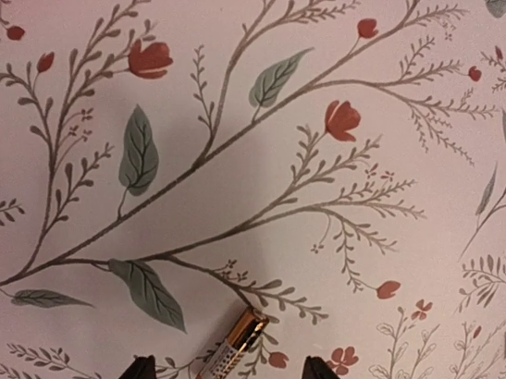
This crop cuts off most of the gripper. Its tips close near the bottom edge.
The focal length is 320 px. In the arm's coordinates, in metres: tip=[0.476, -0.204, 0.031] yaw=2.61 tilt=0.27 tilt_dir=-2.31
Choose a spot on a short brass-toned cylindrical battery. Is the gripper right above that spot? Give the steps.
Short brass-toned cylindrical battery: at (231, 350)
Where the gripper would land: (226, 340)
Gap right in the picture ≈ 0.001 m
Gap up in the picture ≈ -0.004 m
Picture right, in the arm's axes = (cos(yaw), sin(yaw)) = (cos(2.61), sin(2.61)) = (-0.862, 0.507)
Picture up, in the arm's axes = (-sin(yaw), cos(yaw)) = (-0.507, -0.862)
Move = gap right * picture right + gap up * picture up = 0.001 * (-0.862, 0.507) + (-0.004) * (-0.507, -0.862) = (0.001, 0.004) m
Target = tip + move = (0.476, -0.204) + (0.001, 0.004) = (0.477, -0.200) m
Distance to move = sqrt(0.001^2 + 0.004^2) = 0.004 m
Lined up (within 0.02 m)? 0.004 < 0.02, so yes
